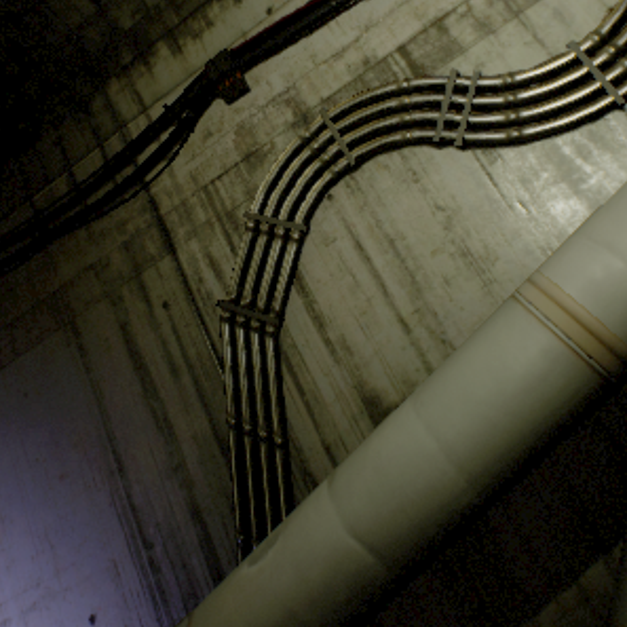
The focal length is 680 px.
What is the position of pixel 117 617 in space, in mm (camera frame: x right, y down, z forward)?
(-1280, 1881, 4603)

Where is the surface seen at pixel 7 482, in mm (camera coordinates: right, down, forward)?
(-2257, 1195, 5030)

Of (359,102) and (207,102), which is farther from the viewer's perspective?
(207,102)

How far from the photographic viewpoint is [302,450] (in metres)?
4.21

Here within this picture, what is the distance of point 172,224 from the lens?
4674 millimetres

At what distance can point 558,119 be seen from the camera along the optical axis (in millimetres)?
3705

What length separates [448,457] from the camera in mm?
2698

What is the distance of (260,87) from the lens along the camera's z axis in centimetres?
449

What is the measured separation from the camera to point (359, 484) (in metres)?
2.84

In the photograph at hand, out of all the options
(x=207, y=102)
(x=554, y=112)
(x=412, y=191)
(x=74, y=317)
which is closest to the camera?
(x=554, y=112)

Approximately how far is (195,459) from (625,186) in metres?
3.02

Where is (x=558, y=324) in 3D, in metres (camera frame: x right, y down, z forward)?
(0.87, 0.01, 2.58)

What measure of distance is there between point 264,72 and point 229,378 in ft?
6.83

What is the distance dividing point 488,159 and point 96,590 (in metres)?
3.70

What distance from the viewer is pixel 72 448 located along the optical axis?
4.84 metres

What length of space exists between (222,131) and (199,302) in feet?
3.95

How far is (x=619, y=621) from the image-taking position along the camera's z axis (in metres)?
3.03

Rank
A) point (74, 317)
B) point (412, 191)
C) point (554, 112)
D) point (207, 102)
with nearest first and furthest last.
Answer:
point (554, 112)
point (412, 191)
point (207, 102)
point (74, 317)

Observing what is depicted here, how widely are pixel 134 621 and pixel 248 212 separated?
8.76 ft

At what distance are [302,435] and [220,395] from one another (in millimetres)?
605

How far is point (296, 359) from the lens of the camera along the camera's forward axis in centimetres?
426

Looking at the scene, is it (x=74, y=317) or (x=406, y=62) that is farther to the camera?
(x=74, y=317)

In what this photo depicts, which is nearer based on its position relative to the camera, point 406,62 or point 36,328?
point 406,62
